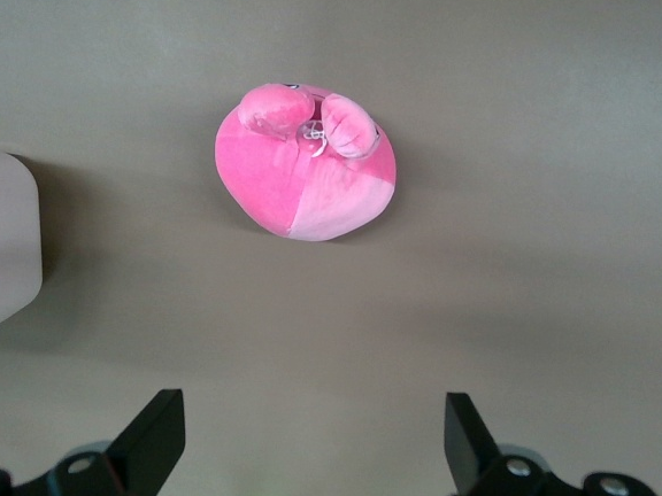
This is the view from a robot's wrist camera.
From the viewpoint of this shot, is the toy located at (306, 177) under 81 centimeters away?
yes
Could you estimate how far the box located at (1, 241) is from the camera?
47 centimeters
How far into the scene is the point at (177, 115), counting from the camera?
52 centimeters
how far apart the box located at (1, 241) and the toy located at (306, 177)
34 centimeters
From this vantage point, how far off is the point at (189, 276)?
57 centimeters
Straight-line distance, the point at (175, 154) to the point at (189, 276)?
15 centimeters
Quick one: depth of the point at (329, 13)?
48 centimeters
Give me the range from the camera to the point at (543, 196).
52 centimeters
